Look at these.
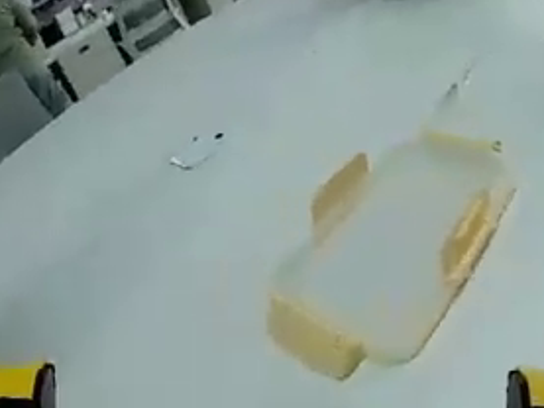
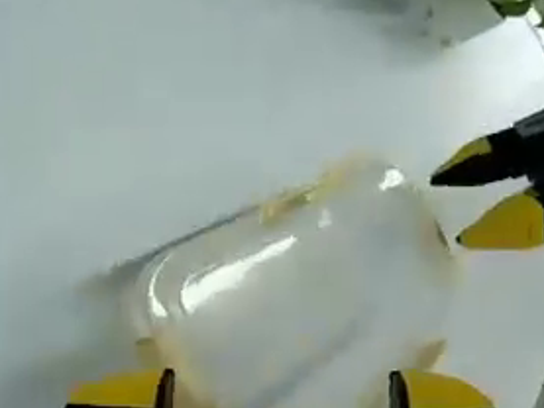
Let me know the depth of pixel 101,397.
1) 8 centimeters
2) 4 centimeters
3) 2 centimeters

1) 8 centimeters

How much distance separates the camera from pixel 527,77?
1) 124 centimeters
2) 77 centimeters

2) 77 centimeters

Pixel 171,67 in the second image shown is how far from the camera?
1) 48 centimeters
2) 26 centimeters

2) 26 centimeters

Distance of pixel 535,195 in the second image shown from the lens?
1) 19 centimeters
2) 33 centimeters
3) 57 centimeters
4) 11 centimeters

1) 19 centimeters

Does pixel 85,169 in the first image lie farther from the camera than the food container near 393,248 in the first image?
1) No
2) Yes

2) Yes

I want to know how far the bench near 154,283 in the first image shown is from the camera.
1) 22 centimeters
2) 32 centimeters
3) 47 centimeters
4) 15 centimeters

2) 32 centimeters

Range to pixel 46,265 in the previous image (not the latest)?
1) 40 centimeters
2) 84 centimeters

1) 40 centimeters

